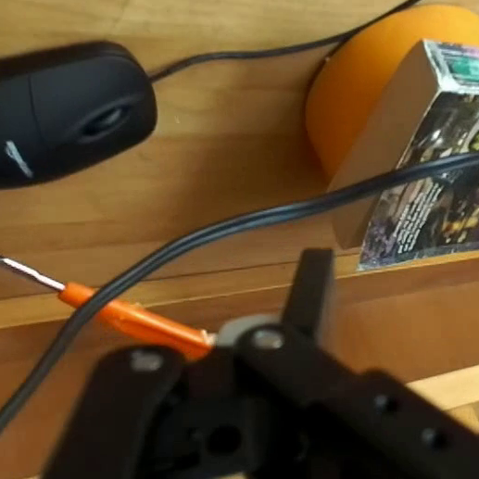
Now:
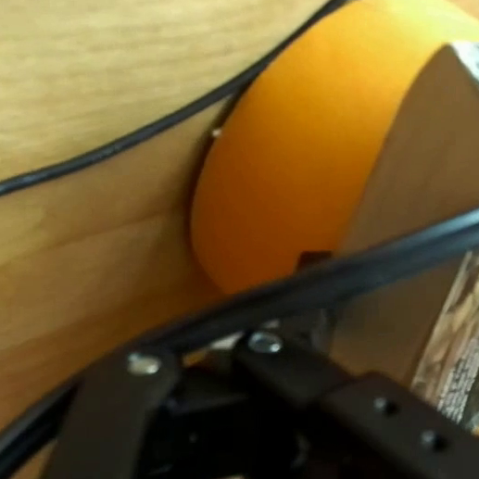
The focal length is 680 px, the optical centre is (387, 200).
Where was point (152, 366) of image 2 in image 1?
on the gripper
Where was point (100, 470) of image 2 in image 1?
on the gripper
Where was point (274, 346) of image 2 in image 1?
on the gripper
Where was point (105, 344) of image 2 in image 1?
[252, 152]
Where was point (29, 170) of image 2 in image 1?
[246, 48]
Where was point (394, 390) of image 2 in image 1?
on the gripper
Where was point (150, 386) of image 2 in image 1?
on the gripper
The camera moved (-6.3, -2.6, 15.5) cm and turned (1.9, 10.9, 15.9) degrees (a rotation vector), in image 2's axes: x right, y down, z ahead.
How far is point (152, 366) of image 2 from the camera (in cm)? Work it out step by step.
In image 1: it moves with the camera, so can't triangulate
Depth ≈ 10.5 cm
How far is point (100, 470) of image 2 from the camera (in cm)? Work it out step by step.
In image 1: it moves with the camera, so can't triangulate
Depth ≈ 8.5 cm
